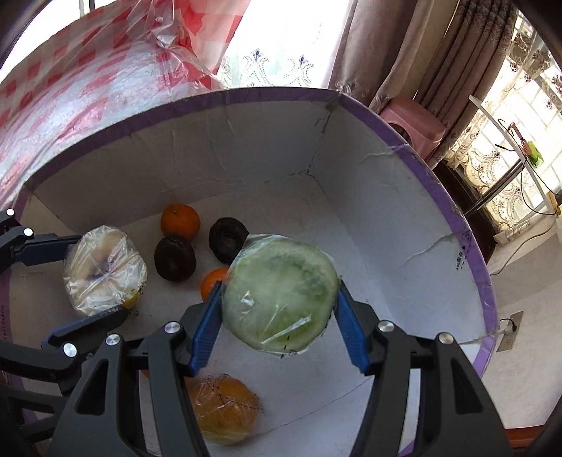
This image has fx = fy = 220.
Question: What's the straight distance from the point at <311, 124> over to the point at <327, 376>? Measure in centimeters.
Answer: 23.4 centimeters

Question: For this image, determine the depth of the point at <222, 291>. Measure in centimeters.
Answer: 10.7 centimeters

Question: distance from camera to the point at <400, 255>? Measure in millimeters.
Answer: 174 millimeters

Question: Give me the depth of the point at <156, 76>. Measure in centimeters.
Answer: 15.3 centimeters

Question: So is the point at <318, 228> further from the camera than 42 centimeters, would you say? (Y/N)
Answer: N

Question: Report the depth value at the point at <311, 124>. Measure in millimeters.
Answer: 190 millimeters

